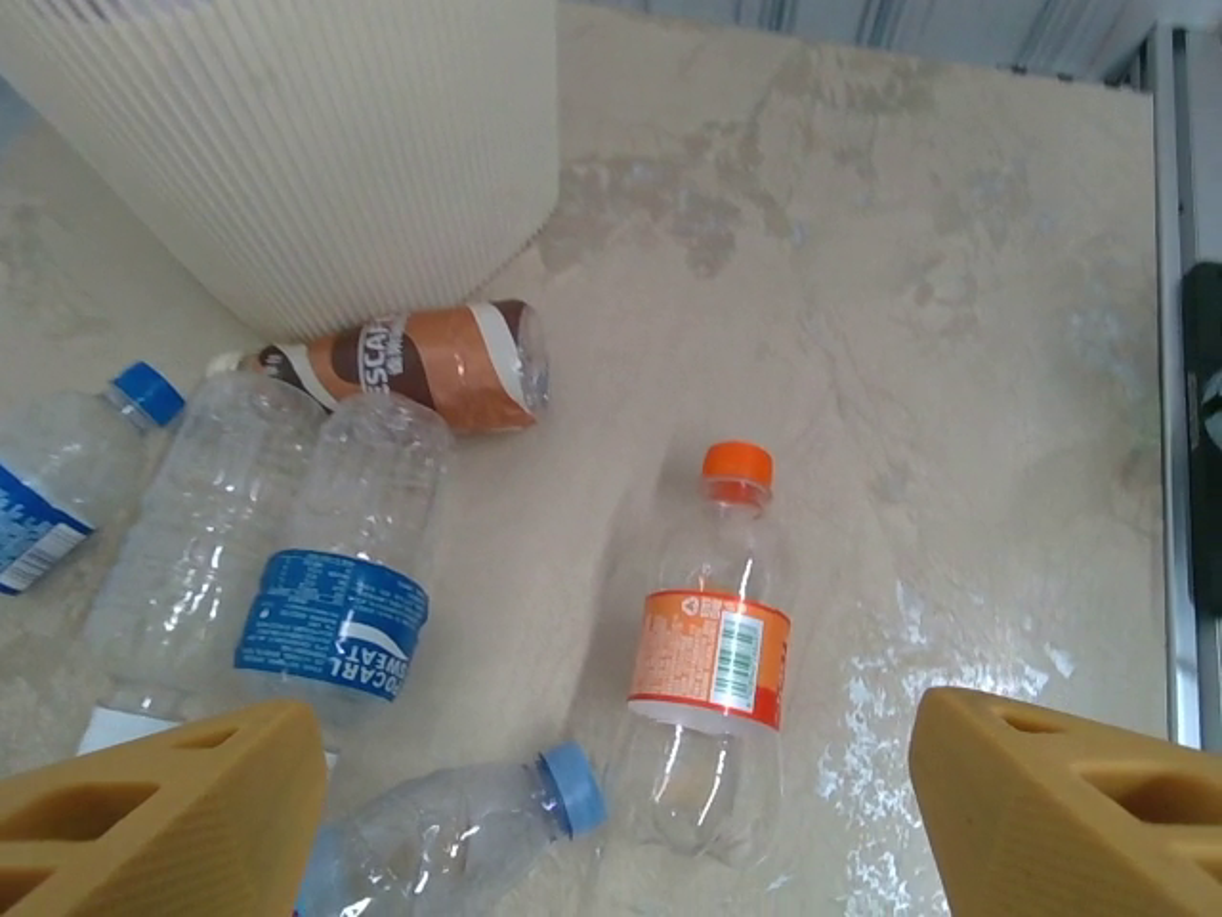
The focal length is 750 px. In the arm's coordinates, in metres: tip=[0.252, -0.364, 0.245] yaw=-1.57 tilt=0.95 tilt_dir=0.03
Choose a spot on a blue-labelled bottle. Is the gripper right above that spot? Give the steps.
Blue-labelled bottle: at (344, 574)
Where the gripper would land: (630, 815)
Gap right in the image ≈ -0.107 m
Gap up in the image ≈ 0.078 m
Image right, in the arm's axes = (cos(yaw), sin(yaw)) = (cos(-1.57), sin(-1.57)) = (0.001, -1.000)
Image up, in the arm's axes = (-sin(yaw), cos(yaw)) = (1.000, 0.001)
Move = gap right × image right + gap up × image up = -0.107 × (0.001, -1.000) + 0.078 × (1.000, 0.001) = (0.078, 0.107) m
New position = tip + move = (0.252, -0.364) + (0.078, 0.107) = (0.330, -0.257) m
Length of the move = √(0.078² + 0.107²) = 0.132 m
Lined up (within 0.02 m)? 0.132 ≥ 0.02, so no
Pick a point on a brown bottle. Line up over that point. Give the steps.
Brown bottle: at (421, 367)
Where the gripper would land: (630, 815)
Gap right in the image ≈ -0.090 m
Gap up in the image ≈ 0.173 m
Image right, in the arm's axes = (cos(yaw), sin(yaw)) = (cos(-1.57), sin(-1.57)) = (0.001, -1.000)
Image up, in the arm's axes = (-sin(yaw), cos(yaw)) = (1.000, 0.001)
Move = gap right × image right + gap up × image up = -0.090 × (0.001, -1.000) + 0.173 × (1.000, 0.001) = (0.173, 0.090) m
New position = tip + move = (0.252, -0.364) + (0.173, 0.090) = (0.425, -0.274) m
Length of the move = √(0.173² + 0.090²) = 0.195 m
Lined up already (within 0.02 m)? 0.195 ≥ 0.02, so no
